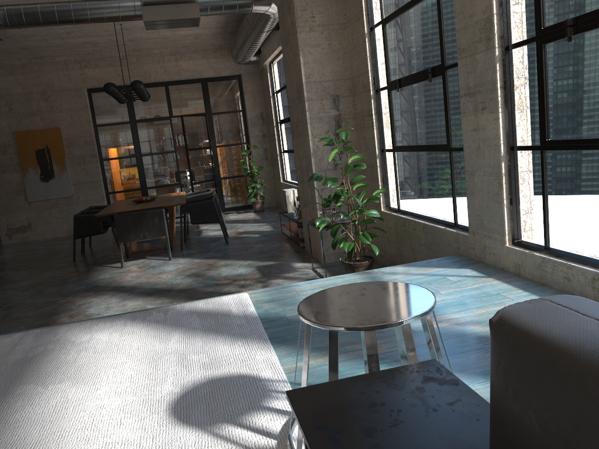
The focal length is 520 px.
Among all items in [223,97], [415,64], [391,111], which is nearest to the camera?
[415,64]

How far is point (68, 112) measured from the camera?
36.6ft

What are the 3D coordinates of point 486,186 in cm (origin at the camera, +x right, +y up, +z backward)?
(129, 26, -357)

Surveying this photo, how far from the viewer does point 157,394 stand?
2.26 m

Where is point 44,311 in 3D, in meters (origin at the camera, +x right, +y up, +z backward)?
(-2.71, -0.93, -5.51)

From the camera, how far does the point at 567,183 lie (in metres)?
2.91

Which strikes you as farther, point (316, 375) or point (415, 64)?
point (415, 64)

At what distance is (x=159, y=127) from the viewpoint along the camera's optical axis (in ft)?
38.8

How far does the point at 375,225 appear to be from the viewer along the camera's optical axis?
19.3 ft

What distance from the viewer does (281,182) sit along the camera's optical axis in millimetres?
11408

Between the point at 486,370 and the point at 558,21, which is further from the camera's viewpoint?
the point at 558,21

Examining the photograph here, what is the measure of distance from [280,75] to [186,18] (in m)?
4.13

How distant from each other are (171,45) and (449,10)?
856 cm

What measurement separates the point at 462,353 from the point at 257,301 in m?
1.52

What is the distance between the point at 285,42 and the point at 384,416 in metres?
5.90

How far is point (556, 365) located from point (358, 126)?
5372mm

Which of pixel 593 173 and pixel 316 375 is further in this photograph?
pixel 593 173

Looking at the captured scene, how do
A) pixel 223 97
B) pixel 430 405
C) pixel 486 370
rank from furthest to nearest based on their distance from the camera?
pixel 223 97 → pixel 486 370 → pixel 430 405

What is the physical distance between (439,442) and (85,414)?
1646 mm

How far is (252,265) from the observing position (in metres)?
6.53

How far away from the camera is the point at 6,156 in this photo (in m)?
11.0

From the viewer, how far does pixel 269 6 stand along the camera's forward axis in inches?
265

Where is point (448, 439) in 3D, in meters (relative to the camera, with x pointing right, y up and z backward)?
(0.30, -0.44, -1.05)
